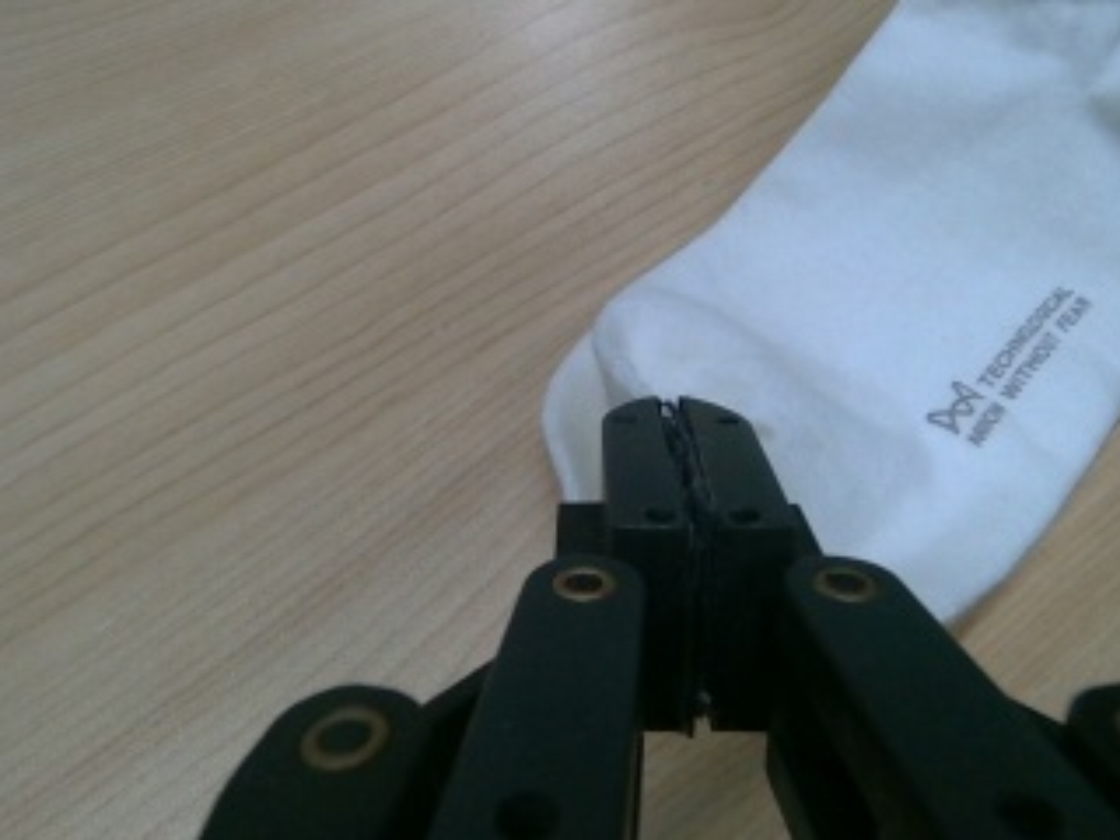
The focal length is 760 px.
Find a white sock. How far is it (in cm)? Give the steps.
Position in the image: (1027, 211)
Edges: (799, 135), (1106, 432)
Size in the image = sqrt((1106 - 799)**2 + (432 - 135)**2) = 427 px
Actual size ~ 8.4 cm
Depth = focal length * actual size / size in the image = 760 * 8.4 / 427 = 15.0 cm
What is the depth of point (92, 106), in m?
0.193
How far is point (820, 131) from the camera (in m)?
0.160
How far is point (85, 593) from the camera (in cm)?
13.6
